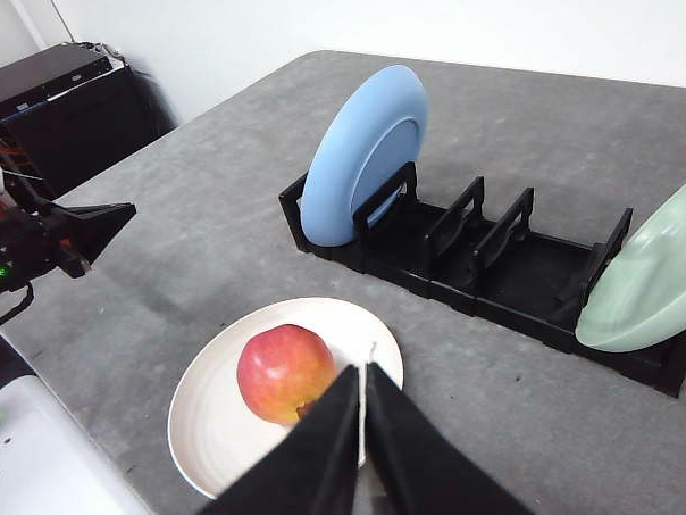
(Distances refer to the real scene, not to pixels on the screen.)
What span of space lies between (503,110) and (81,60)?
4.745ft

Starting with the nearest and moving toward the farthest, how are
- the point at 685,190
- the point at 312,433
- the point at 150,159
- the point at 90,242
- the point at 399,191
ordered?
1. the point at 312,433
2. the point at 685,190
3. the point at 90,242
4. the point at 399,191
5. the point at 150,159

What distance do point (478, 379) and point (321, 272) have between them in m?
0.22

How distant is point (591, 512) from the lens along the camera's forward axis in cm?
33.1

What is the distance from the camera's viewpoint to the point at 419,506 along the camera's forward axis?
6.8cm

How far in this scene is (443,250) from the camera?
504 millimetres

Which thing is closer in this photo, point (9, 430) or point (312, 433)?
point (312, 433)

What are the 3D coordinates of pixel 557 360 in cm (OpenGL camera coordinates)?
(17.6, -8.5, -41.8)

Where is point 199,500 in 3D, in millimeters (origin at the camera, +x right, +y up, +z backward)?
(-110, -187, -402)

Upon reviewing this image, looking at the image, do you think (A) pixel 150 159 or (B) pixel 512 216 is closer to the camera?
(B) pixel 512 216

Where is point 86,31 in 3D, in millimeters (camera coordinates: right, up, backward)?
(-899, 795, -1845)

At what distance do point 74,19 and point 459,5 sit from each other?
159.4 centimetres

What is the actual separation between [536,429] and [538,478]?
37mm

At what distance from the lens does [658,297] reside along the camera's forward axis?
39.6cm

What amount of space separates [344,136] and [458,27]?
54.2 centimetres

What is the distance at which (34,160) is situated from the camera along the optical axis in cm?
156.9

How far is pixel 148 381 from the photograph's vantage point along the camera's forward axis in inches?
19.94

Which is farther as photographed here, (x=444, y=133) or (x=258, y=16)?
(x=258, y=16)

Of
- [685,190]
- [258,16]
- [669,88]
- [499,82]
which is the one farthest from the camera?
[258,16]

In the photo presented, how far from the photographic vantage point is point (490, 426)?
390mm

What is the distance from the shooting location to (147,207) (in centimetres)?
76.1

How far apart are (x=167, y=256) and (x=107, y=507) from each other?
0.32 meters

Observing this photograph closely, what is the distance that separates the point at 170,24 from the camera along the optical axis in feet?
4.75
